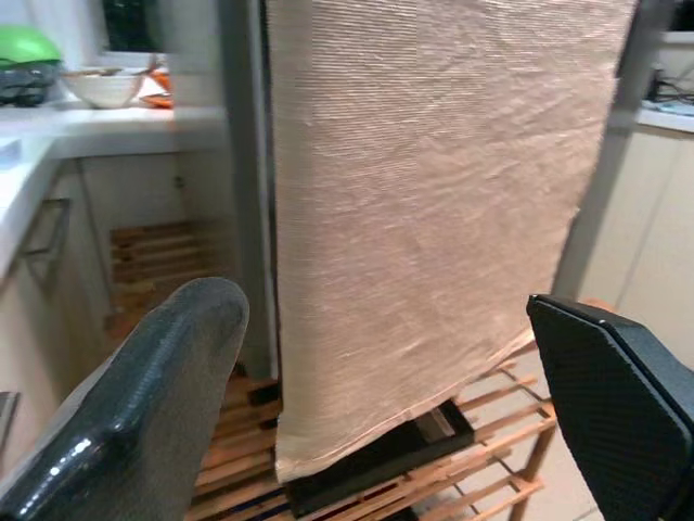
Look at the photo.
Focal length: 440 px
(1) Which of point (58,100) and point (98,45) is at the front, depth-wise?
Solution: Point (58,100).
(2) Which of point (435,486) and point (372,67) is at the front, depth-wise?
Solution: Point (372,67).
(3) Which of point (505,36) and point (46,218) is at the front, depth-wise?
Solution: Point (505,36).
